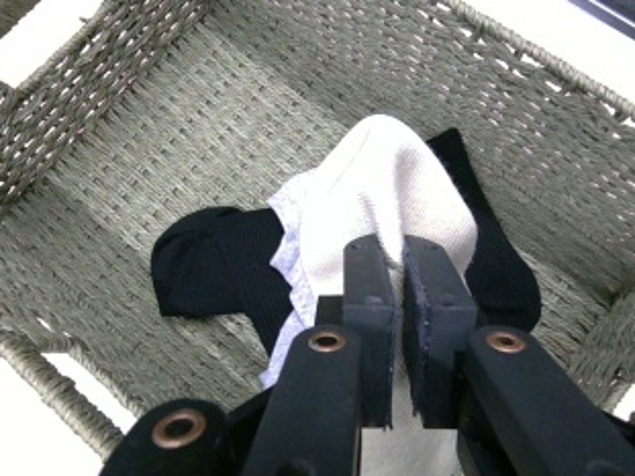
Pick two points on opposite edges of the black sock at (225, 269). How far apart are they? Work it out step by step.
Physical size ≈ 7.5 cm
Edge pixels: (208, 317), (248, 210)
Size in the image = √((248 - 208)² + (317 - 210)²) = 114 px
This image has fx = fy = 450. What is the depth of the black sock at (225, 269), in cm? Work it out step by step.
Depth = focal length × physical size / size in the image = 450 × 7.5 / 114 = 29.6 cm
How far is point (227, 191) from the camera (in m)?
0.321
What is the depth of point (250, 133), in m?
0.328
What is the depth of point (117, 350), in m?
0.272
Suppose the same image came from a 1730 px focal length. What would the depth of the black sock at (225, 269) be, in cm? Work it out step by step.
Depth = focal length × physical size / size in the image = 1730 × 7.5 / 114 = 113.8 cm
